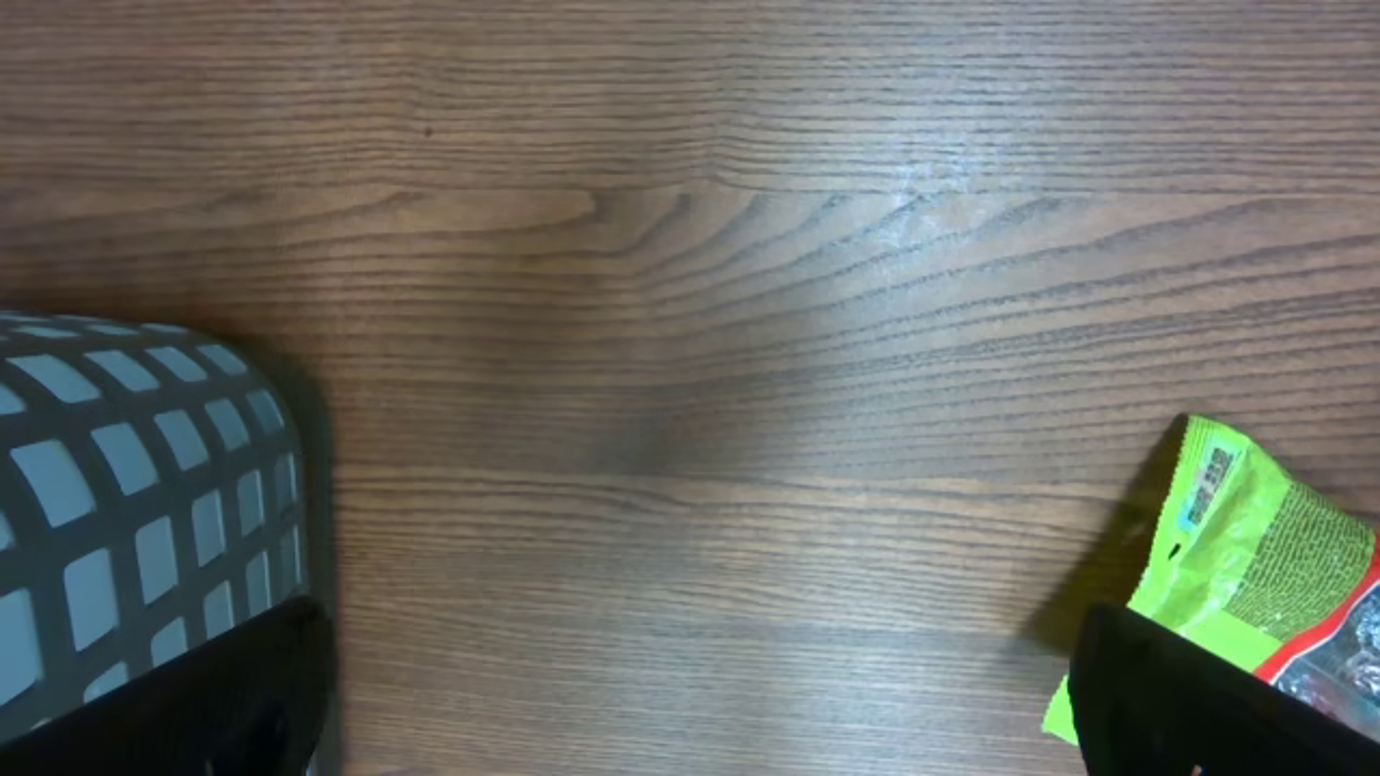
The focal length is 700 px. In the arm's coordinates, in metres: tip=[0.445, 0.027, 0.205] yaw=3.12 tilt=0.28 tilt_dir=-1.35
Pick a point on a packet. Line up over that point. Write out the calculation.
Packet: at (1258, 585)
Spot straight below the gripper: (724, 380)
Error right in the image ≈ 0.215 m
Error up in the image ≈ -0.072 m
Image right, in the arm's axes = (cos(yaw), sin(yaw)) = (cos(3.12), sin(3.12)) = (-1.000, 0.022)
Image up, in the arm's axes = (-sin(yaw), cos(yaw)) = (-0.022, -1.000)
Move = error right * image right + error up * image up = 0.215 * (-1.000, 0.022) + (-0.072) * (-0.022, -1.000) = (-0.213, 0.077) m
Target = tip + move = (0.445, 0.027) + (-0.213, 0.077) = (0.232, 0.104) m
Distance to move = sqrt((-0.213)^2 + 0.077^2) = 0.226 m
Lined up before the move (within 0.02 m)? 0.226 >= 0.02, so no
